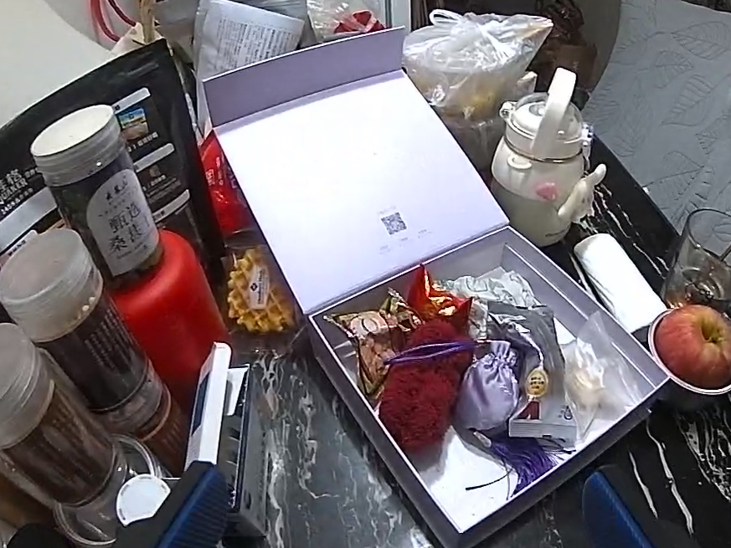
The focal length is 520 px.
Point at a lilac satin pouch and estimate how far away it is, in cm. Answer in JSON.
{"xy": [488, 394], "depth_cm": 39.3}
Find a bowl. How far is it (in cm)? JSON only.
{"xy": [675, 394], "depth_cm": 40.0}
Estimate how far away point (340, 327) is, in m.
0.434
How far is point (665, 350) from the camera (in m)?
0.400
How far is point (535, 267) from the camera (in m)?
0.494
